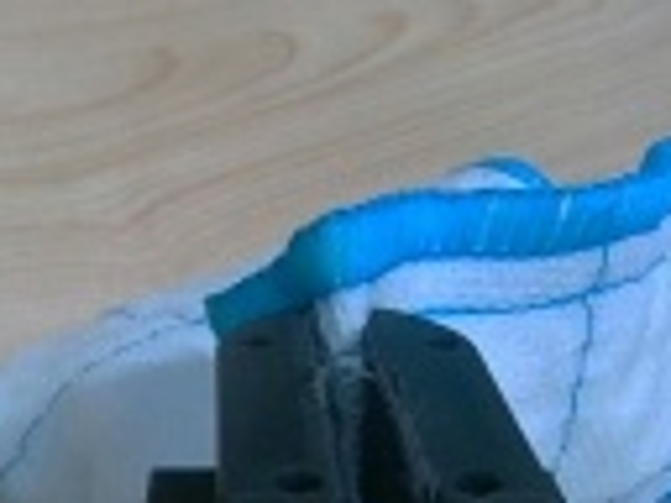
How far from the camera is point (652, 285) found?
0.453ft

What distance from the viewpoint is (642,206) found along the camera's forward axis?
0.434ft

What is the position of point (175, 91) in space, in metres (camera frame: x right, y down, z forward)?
(-0.039, -0.038, 0.280)

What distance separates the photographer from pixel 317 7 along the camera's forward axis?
1.109 ft

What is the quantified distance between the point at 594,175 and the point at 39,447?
232 millimetres

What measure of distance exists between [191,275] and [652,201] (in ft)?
0.407

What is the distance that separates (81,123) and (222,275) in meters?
0.050

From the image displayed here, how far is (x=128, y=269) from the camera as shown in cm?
23.1

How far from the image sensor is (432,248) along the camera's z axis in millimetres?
110

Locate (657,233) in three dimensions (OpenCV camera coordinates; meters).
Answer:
(0.037, -0.002, 0.136)

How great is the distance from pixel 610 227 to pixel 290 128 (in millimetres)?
169

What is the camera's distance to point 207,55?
29.7 cm

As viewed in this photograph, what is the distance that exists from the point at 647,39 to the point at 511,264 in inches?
12.89

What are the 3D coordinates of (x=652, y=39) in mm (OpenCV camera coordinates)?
(111, -74, 426)

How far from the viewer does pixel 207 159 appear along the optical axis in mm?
267

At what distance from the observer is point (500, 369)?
12.2 centimetres

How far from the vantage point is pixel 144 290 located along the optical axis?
0.229 m
